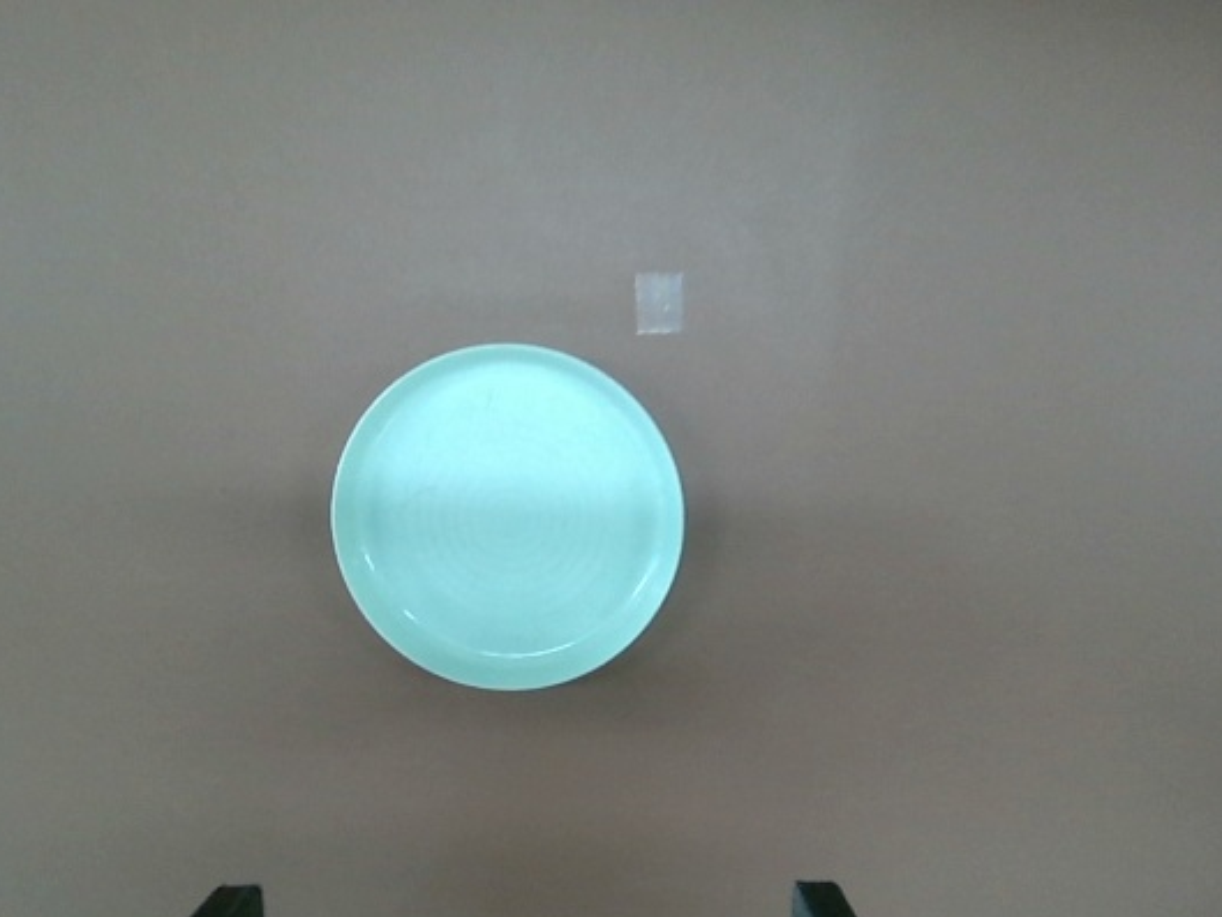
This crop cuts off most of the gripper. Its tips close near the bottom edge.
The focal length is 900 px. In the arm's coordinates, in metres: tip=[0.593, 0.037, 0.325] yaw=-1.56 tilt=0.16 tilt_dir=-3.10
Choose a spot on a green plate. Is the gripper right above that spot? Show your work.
Green plate: pixel (509, 507)
Going straight down, the gripper lands at: (561, 527)
Error right in the image ~ -0.027 m
Error up in the image ~ 0.011 m
Image right, in the arm's axes = (cos(yaw), sin(yaw)) = (cos(-1.56), sin(-1.56)) = (0.011, -1.000)
Image up, in the arm's axes = (-sin(yaw), cos(yaw)) = (1.000, 0.011)
Move = error right * image right + error up * image up = -0.027 * (0.011, -1.000) + 0.011 * (1.000, 0.011) = (0.011, 0.027) m
New position = tip + move = (0.593, 0.037) + (0.011, 0.027) = (0.604, 0.064) m
Distance to move = sqrt(0.011**2 + 0.027**2) = 0.029 m
Lined up (within 0.02 m)? 0.029 >= 0.02, so no
